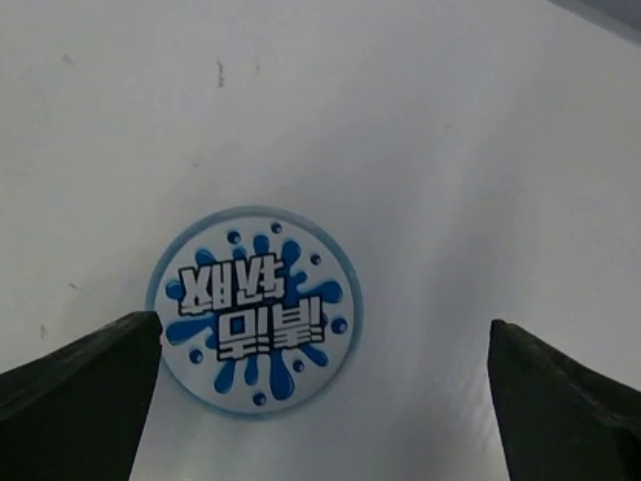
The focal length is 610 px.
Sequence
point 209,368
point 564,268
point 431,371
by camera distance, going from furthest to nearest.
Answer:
point 564,268
point 431,371
point 209,368

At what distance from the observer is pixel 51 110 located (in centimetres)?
25.8

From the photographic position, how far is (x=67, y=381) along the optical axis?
10.3 cm

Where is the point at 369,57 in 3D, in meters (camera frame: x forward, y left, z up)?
(0.290, -0.024, 0.086)

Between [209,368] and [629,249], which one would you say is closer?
[209,368]

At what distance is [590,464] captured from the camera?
8.4 cm

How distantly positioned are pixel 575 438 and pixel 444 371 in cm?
16.3

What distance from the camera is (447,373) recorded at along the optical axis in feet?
0.82

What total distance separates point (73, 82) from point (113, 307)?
0.324ft

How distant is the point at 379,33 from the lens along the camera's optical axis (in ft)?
0.97

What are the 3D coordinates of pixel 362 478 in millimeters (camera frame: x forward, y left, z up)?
(233, -16, -93)

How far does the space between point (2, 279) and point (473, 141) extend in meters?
0.21

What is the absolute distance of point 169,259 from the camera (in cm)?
17.7

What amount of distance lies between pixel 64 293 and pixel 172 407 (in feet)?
0.20

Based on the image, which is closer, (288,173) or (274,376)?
(274,376)

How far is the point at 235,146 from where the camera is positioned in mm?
266

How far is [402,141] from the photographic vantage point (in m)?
0.28

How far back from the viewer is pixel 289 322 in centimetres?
17.7

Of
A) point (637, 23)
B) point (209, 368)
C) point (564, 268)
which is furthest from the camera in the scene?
point (637, 23)

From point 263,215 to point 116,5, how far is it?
0.15 metres

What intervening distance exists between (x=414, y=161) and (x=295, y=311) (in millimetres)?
125

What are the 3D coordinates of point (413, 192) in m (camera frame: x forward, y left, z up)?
(0.273, -0.042, 0.021)

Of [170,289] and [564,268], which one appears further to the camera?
[564,268]
